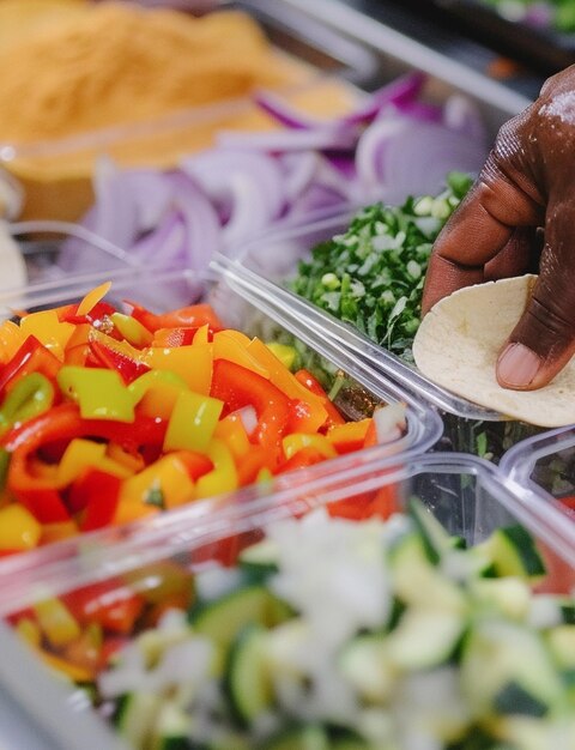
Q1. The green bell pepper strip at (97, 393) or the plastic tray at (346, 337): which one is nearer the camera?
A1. The green bell pepper strip, I think.

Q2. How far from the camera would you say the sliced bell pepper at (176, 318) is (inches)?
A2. Maybe 26 in.

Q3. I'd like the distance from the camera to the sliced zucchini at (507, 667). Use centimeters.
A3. 46 cm from the camera.

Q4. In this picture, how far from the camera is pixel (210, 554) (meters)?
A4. About 0.52 m from the camera.

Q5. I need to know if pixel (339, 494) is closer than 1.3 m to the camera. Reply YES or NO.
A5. YES.

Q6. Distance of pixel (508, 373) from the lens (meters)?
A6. 0.60 m, roughly.

